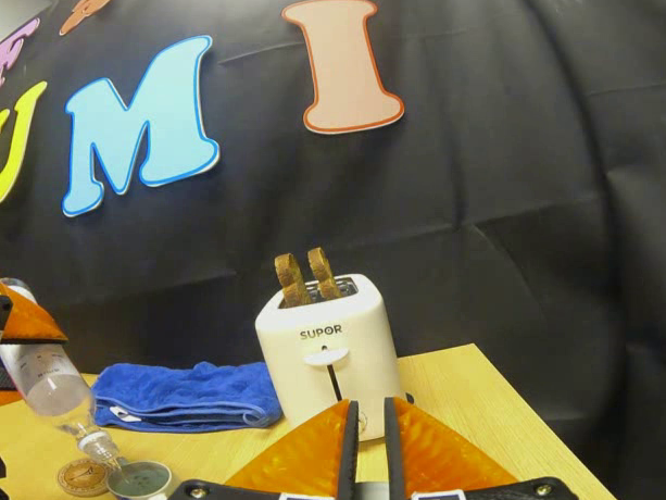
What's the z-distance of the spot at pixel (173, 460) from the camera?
About 29 cm.
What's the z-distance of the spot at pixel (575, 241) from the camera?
About 39 cm.
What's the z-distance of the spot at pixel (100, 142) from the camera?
About 50 cm.
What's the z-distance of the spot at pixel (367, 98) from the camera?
About 51 cm.
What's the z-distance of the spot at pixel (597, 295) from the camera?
About 38 cm.
